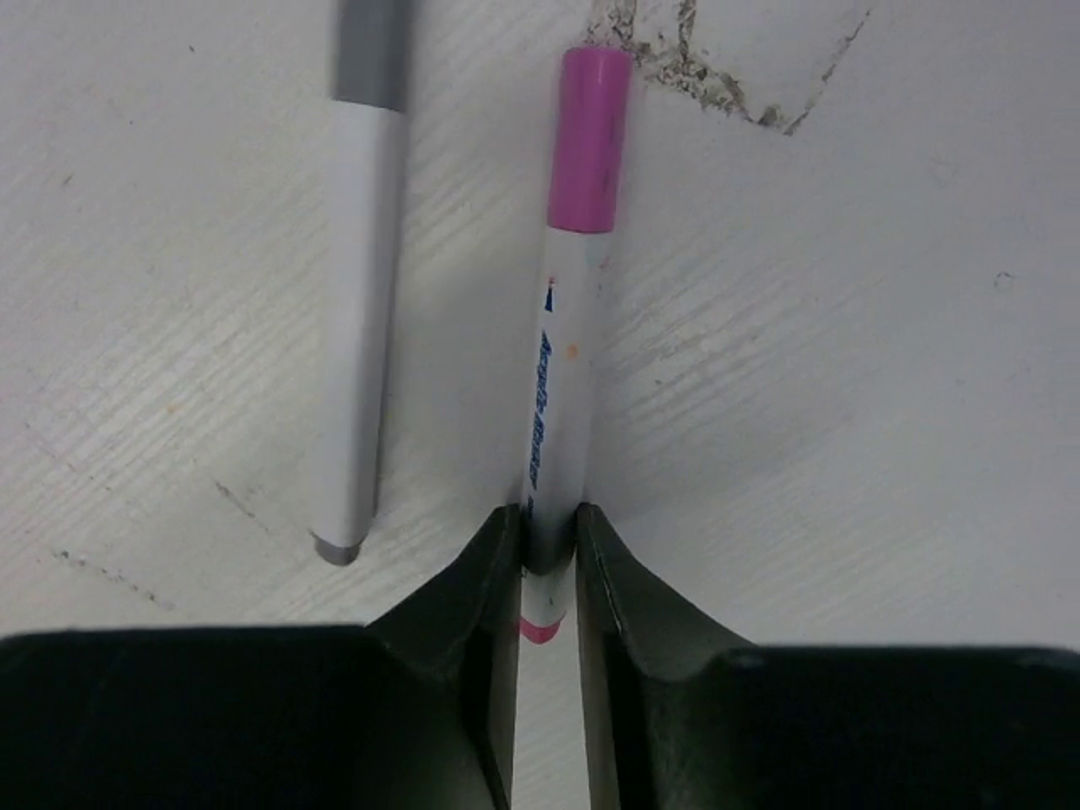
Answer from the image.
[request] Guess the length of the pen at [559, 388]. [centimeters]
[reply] ~12.6 cm
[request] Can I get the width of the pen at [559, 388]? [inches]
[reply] ~0.5 in
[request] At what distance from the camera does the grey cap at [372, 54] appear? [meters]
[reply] ~0.116 m
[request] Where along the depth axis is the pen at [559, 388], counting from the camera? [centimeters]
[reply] ~13.1 cm
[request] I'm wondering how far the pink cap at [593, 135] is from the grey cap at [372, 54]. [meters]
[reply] ~0.041 m
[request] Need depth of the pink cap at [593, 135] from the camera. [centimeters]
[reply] ~11.5 cm
